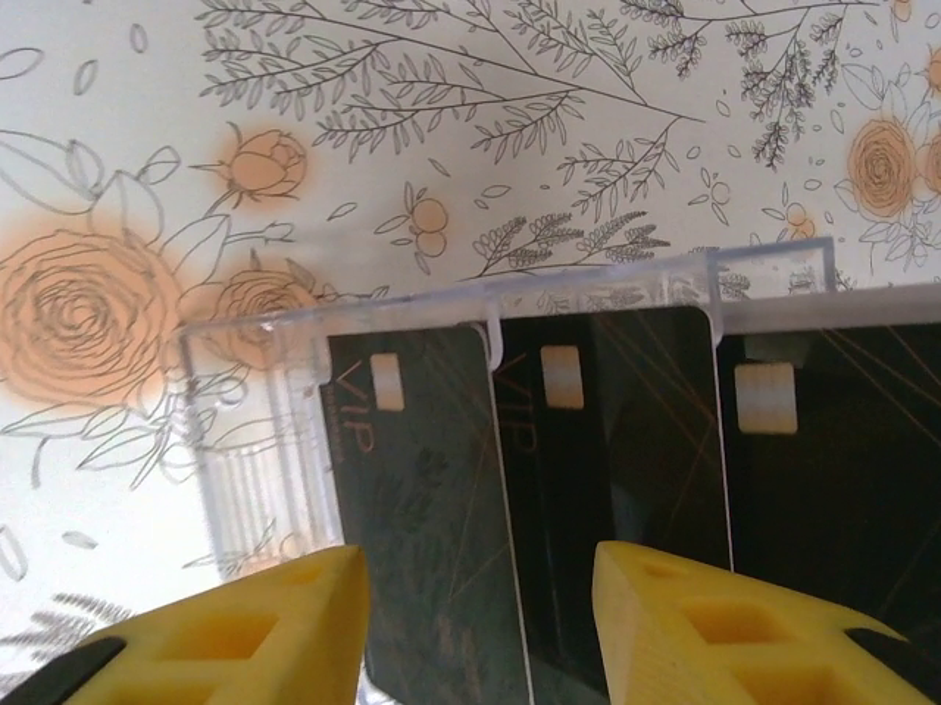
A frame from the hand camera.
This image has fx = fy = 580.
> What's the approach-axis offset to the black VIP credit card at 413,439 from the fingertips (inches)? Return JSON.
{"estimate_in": 0.9}
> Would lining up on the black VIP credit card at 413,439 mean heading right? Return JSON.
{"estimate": false}
